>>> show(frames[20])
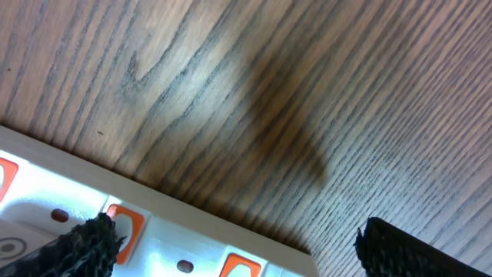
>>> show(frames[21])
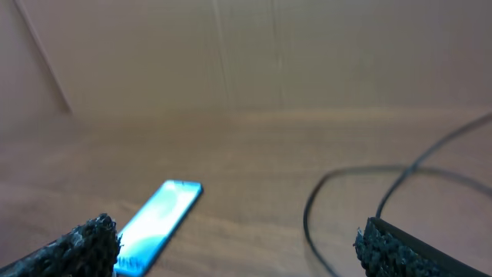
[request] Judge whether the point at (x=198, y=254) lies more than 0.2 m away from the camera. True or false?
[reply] True.
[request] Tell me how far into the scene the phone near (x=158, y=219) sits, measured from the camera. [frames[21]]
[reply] Roughly 0.347 m from the viewpoint.
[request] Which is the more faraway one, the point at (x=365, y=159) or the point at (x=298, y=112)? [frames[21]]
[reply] Probably the point at (x=298, y=112).
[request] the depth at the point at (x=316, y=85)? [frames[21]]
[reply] Somewhere near 0.582 m.
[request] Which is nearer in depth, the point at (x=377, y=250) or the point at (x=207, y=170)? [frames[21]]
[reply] The closer one is the point at (x=377, y=250).
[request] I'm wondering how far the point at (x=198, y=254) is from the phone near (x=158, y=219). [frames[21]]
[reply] ~0.088 m
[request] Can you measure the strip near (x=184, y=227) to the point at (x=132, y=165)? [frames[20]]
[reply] That's roughly 0.041 m.
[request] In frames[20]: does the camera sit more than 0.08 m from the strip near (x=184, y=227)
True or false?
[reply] True.
